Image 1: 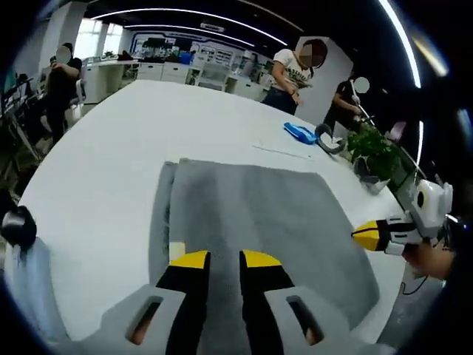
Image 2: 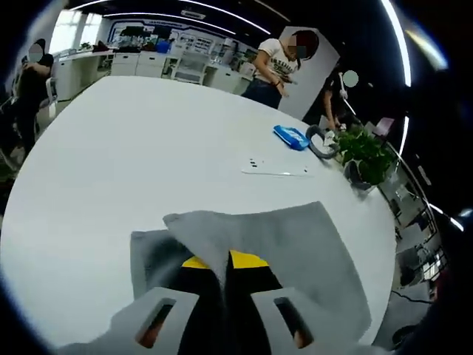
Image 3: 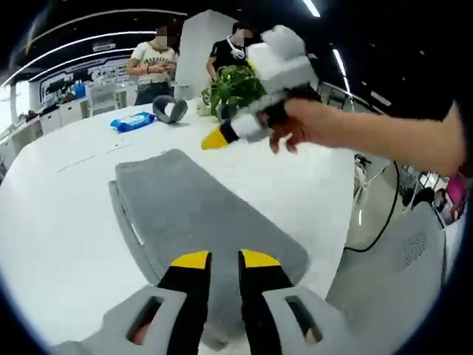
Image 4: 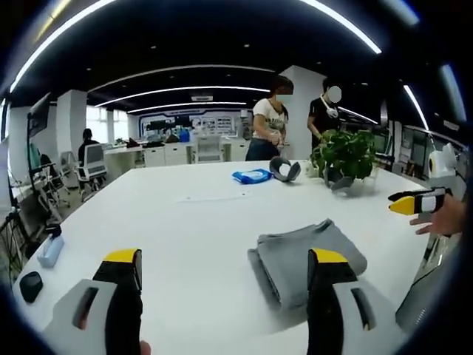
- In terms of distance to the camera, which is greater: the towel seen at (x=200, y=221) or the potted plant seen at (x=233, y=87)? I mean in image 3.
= potted plant
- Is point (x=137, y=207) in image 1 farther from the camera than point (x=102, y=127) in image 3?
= No
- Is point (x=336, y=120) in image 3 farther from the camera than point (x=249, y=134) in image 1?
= No
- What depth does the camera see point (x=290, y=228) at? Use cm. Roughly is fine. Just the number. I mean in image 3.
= 26
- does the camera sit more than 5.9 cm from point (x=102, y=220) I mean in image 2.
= Yes
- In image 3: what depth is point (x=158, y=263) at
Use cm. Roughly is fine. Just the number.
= 16
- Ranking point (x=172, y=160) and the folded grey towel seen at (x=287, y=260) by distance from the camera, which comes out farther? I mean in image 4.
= point (x=172, y=160)
